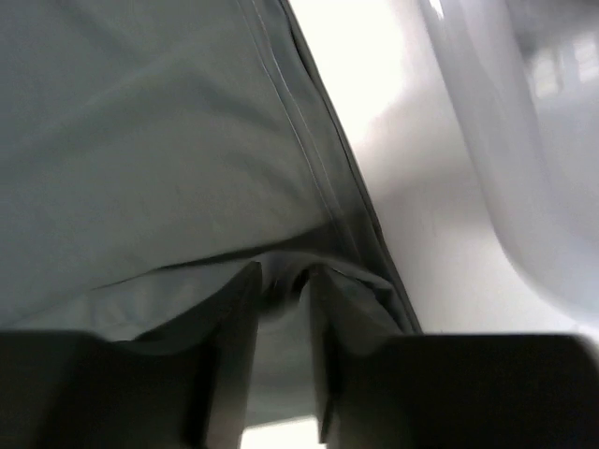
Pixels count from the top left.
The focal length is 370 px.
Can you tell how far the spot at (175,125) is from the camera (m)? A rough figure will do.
It's roughly 0.19m from the lens.
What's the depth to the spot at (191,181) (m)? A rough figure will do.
I'd say 0.20m.
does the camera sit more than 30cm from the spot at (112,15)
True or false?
False
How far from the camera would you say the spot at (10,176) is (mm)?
The spot at (10,176) sits about 222mm away.
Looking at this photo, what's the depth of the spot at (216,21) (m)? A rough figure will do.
Approximately 0.17m.
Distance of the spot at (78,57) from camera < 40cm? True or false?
True
